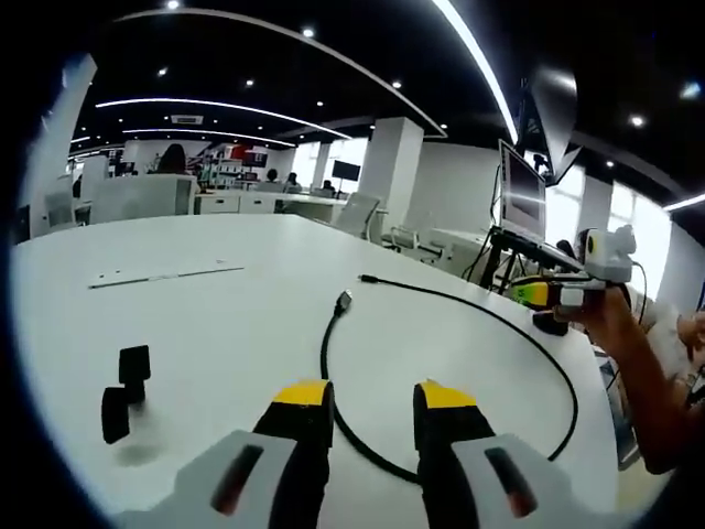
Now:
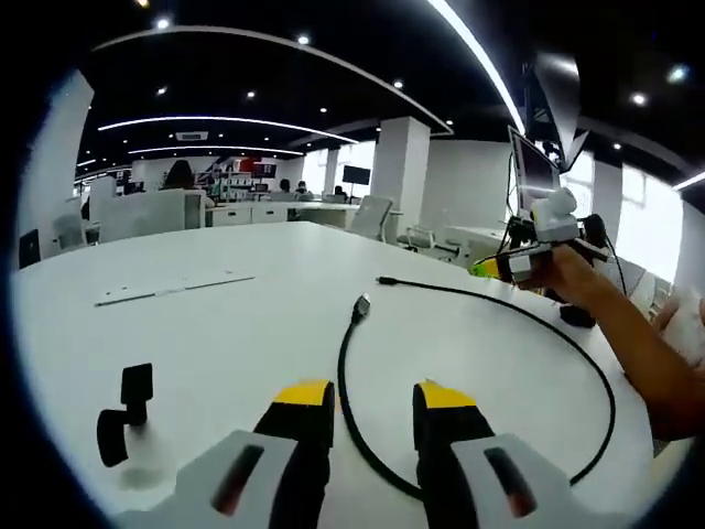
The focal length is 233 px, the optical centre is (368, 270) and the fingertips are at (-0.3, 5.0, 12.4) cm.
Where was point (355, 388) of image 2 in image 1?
[337, 376]
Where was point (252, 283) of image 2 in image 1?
[242, 274]
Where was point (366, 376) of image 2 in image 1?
[349, 368]
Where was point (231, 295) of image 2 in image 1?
[222, 285]
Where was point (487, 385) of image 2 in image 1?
[468, 383]
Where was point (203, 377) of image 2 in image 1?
[198, 361]
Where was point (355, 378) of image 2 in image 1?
[337, 369]
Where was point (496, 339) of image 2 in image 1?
[469, 340]
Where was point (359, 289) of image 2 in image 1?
[342, 285]
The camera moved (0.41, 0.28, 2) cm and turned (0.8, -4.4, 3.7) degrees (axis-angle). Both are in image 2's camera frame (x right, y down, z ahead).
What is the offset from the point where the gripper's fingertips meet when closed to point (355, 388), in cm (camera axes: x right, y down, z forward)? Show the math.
In image 1: (337, 376)
Lens distortion: small
Without the rotation = (337, 376) rotated by (-0.8, 4.4, -3.7) degrees = (362, 380)
Parallax in y = 380 - 388 = -8 px, too small to triangulate
Depth ~ 16.3 cm
Right of the camera ~ -1.0 cm
Down from the camera ~ 9.1 cm
From the fingertips = (right, down, depth) - fingertips = (-1.0, 9.1, 16.3) - (-0.3, 5.0, 12.4) = (-0.7, 4.1, 3.9) cm
Between the fingers? no
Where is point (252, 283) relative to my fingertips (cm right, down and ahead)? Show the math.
In image 1: (242, 274)
Lens distortion: too large to triangulate
Depth ~ 31.9 cm
Right of the camera ~ -17.4 cm
Down from the camera ~ 2.0 cm
From the fingertips = (right, down, depth) - fingertips = (-17.4, 2.0, 31.9) - (-0.3, 5.0, 12.4) = (-17.1, -3.0, 19.5) cm
Between the fingers? no
